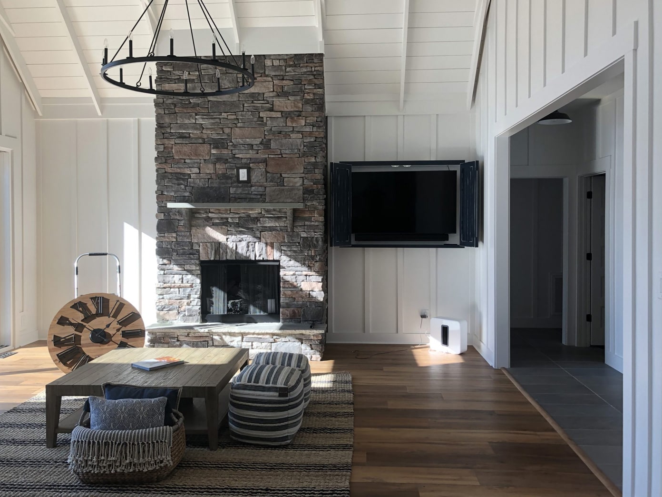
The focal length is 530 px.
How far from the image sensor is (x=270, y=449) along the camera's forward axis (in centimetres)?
326

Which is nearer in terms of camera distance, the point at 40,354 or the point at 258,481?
the point at 258,481

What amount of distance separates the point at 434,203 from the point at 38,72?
4.70 metres

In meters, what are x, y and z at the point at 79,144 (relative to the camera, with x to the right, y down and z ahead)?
(-2.96, -1.22, 6.24)

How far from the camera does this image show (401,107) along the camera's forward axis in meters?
6.04

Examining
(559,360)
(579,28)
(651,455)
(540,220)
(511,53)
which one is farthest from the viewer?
(540,220)

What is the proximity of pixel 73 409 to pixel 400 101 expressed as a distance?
14.6ft

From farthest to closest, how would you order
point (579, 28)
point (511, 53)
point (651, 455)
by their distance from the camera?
point (511, 53)
point (579, 28)
point (651, 455)

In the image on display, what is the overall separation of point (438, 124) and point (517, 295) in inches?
110

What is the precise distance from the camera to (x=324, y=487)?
2.77 metres

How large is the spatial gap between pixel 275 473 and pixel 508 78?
3765 mm

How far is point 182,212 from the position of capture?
5.64 meters

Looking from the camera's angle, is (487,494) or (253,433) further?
(253,433)

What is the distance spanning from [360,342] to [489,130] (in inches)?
108

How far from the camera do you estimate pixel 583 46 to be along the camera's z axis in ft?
10.2

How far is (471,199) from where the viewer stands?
5704 mm

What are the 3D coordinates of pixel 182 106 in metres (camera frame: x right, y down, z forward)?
(-1.57, -1.50, 5.62)

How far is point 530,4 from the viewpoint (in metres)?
4.07

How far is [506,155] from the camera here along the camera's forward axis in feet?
16.6

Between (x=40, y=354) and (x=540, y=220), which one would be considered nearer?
(x=40, y=354)

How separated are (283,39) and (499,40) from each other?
7.05ft

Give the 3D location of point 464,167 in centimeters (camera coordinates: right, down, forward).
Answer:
(145, -88, 575)

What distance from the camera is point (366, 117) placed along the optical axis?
6.13 metres
